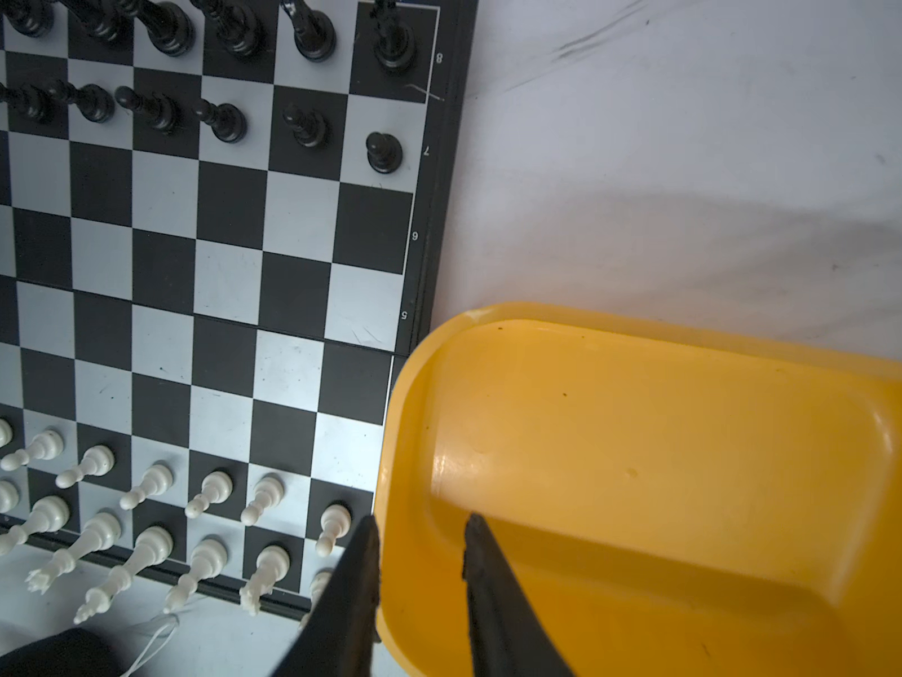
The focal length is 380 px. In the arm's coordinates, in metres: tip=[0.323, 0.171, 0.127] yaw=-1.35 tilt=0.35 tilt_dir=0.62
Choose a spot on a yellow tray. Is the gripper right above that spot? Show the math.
Yellow tray: pixel (653, 469)
Spot straight below the gripper: (443, 390)
Offset right in the picture: about 0.109 m
Offset up in the picture: about -0.038 m
Picture right, in the arm's axes = (cos(yaw), sin(yaw)) = (cos(-1.35), sin(-1.35)) = (0.219, -0.976)
Picture up, in the arm's axes = (-sin(yaw), cos(yaw)) = (0.976, 0.219)
Move = offset right * picture right + offset up * picture up = 0.109 * (0.219, -0.976) + (-0.038) * (0.976, 0.219) = (-0.013, -0.115) m
Target = tip + move = (0.323, 0.171) + (-0.013, -0.115) = (0.310, 0.056) m
Length of the move = sqrt((-0.013)^2 + (-0.115)^2) = 0.116 m
Lined up (within 0.02 m)? 0.116 >= 0.02, so no
